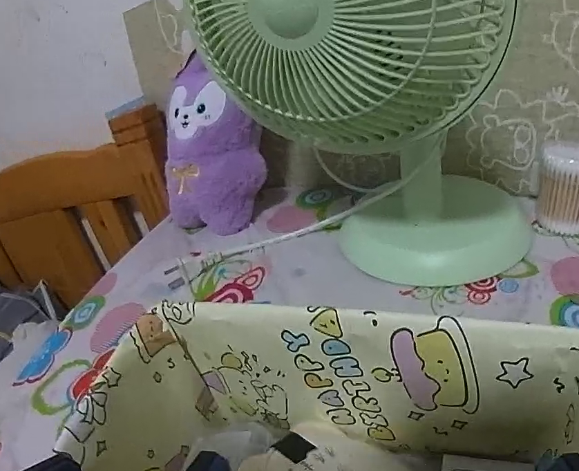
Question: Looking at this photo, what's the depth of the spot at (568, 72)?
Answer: 32.7 cm

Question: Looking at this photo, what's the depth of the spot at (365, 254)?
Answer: 34.8 cm

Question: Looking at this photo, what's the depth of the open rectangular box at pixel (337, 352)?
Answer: 16.1 cm

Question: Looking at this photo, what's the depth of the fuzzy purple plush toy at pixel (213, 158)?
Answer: 43.8 cm

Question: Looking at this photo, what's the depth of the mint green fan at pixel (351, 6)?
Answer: 19.3 cm

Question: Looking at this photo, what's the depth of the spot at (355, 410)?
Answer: 17.3 cm

